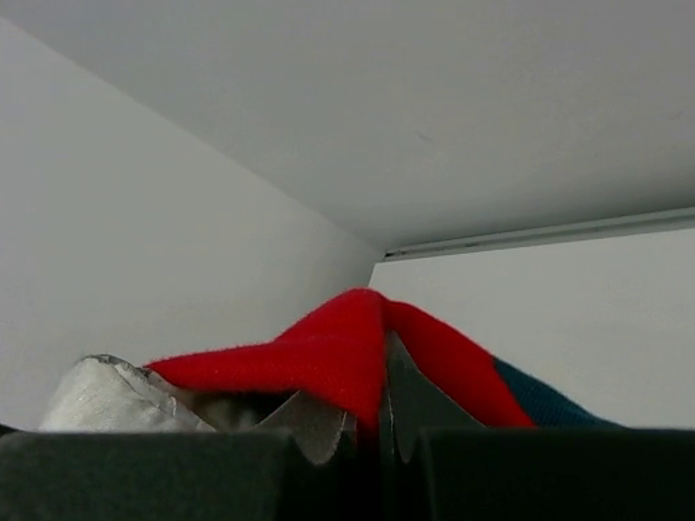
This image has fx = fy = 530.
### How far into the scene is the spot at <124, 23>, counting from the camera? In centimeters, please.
About 67.0 centimeters.

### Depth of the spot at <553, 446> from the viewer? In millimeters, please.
About 33 millimeters.

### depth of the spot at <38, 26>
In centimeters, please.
About 73.3 centimeters.

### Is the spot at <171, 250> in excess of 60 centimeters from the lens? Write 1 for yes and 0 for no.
1

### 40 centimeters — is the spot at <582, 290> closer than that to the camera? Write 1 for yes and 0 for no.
0

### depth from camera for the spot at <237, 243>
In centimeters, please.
About 92.2 centimeters.

